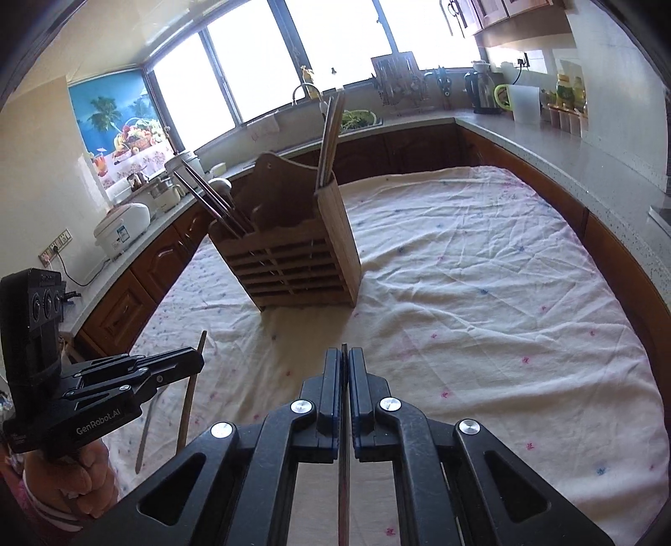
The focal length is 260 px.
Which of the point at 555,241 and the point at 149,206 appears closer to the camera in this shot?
the point at 555,241

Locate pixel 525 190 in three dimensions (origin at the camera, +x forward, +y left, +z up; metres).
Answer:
(0.371, -0.348, 0.185)

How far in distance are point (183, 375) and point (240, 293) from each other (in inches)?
10.19

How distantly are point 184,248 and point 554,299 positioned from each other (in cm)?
145.5

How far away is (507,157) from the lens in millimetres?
531

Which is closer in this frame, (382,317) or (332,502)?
(332,502)

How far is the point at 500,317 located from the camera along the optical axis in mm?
222

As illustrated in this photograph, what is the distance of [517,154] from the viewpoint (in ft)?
1.504

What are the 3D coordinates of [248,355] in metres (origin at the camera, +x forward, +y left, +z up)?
(0.287, 0.110, -0.081)

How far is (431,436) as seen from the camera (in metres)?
0.060

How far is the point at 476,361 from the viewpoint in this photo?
201mm

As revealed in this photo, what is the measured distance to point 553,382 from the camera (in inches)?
5.98

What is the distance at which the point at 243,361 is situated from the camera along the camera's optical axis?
11.16 inches

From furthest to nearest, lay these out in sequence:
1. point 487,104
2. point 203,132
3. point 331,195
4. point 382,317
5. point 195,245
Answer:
point 203,132, point 195,245, point 487,104, point 382,317, point 331,195

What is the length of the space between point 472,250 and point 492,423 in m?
0.222

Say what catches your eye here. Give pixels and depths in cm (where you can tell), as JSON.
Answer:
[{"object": "kettle", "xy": [485, 93], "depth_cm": 81.4}, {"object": "thin dark metal utensil", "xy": [344, 462]}, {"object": "sink", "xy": [379, 123], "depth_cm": 113.0}]

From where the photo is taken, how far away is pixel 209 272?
0.498m

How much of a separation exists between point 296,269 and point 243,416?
169mm
